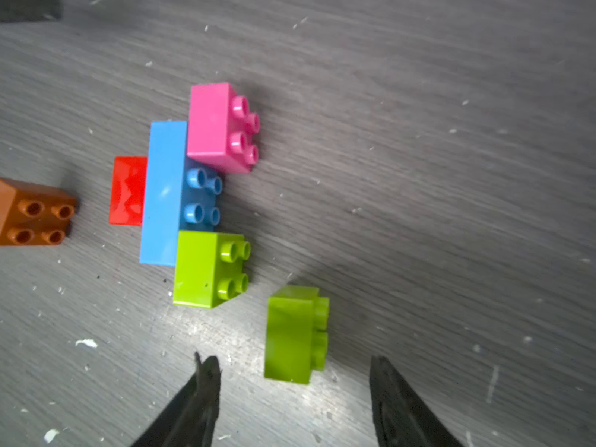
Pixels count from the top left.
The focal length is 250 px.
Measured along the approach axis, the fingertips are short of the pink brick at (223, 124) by 55mm.
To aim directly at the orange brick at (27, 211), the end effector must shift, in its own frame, up.
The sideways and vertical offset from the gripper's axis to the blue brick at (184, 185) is 56mm to the left and 52mm up.
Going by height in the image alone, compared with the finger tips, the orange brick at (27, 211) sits higher.
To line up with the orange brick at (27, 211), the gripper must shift left.
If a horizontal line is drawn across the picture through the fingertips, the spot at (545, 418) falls below it.
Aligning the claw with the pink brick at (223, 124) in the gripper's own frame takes 37mm to the left and 75mm up.
